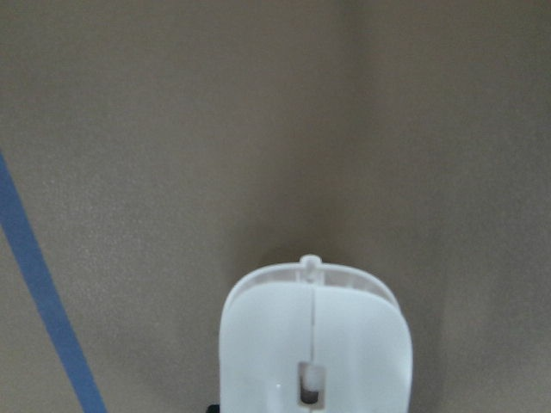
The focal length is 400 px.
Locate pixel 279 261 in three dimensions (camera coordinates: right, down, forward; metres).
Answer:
(0.001, 0.017, 0.130)

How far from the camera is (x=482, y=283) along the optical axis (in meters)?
0.127

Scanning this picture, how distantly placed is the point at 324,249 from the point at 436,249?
3.5 centimetres

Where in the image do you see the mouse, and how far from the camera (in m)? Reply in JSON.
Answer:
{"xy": [313, 345], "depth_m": 0.125}

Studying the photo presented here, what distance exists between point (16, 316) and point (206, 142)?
9.9 centimetres

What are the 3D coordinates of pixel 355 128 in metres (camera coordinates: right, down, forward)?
(0.022, -0.022, 0.111)

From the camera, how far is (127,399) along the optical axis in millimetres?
159

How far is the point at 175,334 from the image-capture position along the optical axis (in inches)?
5.70

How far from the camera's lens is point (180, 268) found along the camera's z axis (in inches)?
5.26

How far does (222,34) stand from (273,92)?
2.0 cm

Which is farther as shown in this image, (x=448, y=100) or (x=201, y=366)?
(x=201, y=366)

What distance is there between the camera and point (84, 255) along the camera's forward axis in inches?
5.28

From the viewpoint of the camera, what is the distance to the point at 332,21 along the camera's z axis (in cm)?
10.1

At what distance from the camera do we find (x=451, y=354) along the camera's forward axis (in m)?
0.140

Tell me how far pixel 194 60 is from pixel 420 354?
0.121m

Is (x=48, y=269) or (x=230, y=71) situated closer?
(x=230, y=71)

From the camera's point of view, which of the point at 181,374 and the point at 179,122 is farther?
the point at 181,374

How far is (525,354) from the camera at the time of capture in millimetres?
137
